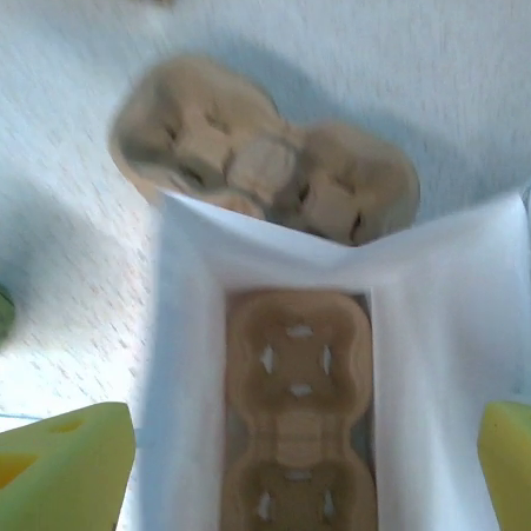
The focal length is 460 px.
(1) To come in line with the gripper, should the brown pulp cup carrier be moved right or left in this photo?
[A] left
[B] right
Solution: B
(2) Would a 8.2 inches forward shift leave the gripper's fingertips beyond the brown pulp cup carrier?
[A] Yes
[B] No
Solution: B
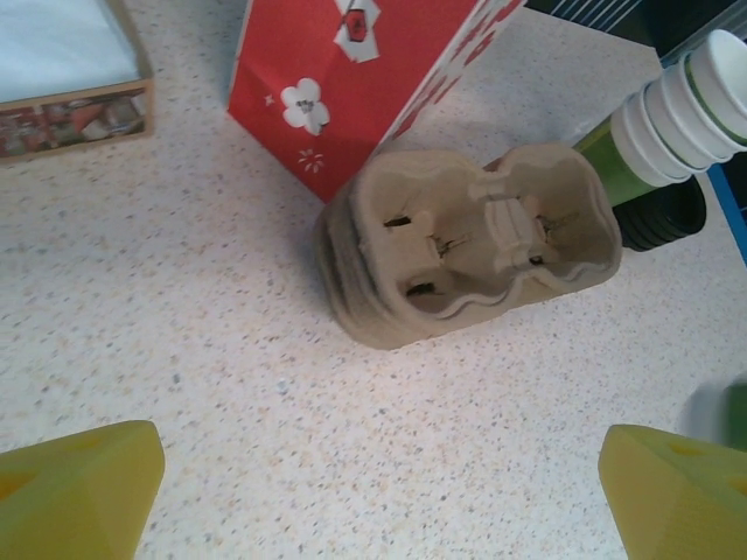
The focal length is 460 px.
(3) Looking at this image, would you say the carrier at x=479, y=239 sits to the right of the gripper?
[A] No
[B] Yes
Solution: B
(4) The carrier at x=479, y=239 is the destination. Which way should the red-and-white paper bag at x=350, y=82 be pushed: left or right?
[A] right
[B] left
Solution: A
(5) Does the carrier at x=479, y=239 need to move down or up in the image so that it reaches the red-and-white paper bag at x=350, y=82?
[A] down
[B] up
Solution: B
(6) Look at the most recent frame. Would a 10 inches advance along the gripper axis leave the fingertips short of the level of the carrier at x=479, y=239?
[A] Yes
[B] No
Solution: B
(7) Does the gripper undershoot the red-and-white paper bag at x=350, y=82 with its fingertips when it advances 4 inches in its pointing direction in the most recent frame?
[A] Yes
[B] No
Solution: A
